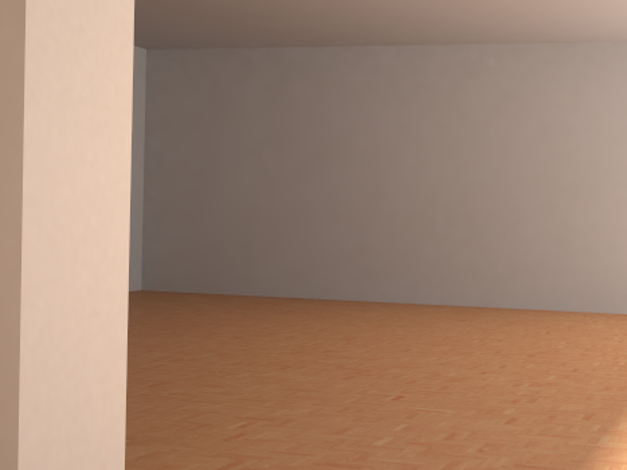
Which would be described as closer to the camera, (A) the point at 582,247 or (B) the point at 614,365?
(B) the point at 614,365

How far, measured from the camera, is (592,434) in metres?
6.65

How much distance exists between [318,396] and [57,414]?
13.5ft

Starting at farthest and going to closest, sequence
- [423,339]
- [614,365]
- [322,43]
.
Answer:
[322,43], [423,339], [614,365]

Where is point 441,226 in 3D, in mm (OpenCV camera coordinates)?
(1973, -134, 18316)

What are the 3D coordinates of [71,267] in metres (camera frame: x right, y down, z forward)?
(-0.80, 0.11, 4.00)

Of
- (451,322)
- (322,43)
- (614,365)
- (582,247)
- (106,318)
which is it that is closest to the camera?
(106,318)

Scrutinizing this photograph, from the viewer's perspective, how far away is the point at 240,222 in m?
19.5

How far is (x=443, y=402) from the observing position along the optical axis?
25.6 ft

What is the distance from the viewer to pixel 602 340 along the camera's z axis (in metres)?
12.8

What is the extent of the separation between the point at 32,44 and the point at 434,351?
7.85 m

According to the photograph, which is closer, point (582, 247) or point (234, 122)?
point (582, 247)

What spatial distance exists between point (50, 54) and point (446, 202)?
14.7 meters

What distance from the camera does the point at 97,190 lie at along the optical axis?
4.14 meters

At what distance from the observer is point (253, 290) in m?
19.4

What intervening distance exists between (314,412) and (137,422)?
3.63ft

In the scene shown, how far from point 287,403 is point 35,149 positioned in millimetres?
4095

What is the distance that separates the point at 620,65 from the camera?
17357 millimetres

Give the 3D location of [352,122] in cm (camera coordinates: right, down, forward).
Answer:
(62, -176, 1885)

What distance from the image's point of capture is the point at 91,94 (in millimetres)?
4098

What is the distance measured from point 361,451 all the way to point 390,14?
10.8m

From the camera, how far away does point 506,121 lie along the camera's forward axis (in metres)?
18.0
